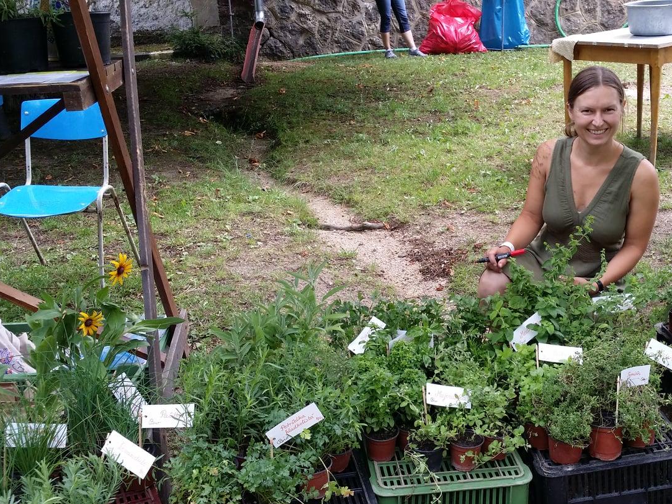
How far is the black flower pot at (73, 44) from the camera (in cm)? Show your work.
Endpoints: (53, 36), (111, 36)
Physical span ~ 20.3 cm
Apparent span = 111 - 53 = 58 px
Focal length ~ 790 px
Depth = focal length * physical span / apparent span = 790 * 20.3 / 58 = 276.5 cm
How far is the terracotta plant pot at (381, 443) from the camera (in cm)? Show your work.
Endpoints: (382, 431), (382, 461)
Physical span ~ 8.9 cm
Apparent span = 461 - 431 = 30 px
Depth = focal length * physical span / apparent span = 790 * 8.9 / 30 = 234.4 cm
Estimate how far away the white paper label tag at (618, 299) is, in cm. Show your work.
Endpoints: (592, 301), (633, 297)
Physical span ~ 14.0 cm
Apparent span = sqrt((633 - 592)**2 + (301 - 297)**2) = 41 px
Depth = focal length * physical span / apparent span = 790 * 14.0 / 41 = 269.8 cm
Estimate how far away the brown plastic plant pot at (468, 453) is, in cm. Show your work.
Endpoints: (467, 431), (467, 471)
Physical span ~ 11.8 cm
Apparent span = 471 - 431 = 40 px
Depth = focal length * physical span / apparent span = 790 * 11.8 / 40 = 233.1 cm
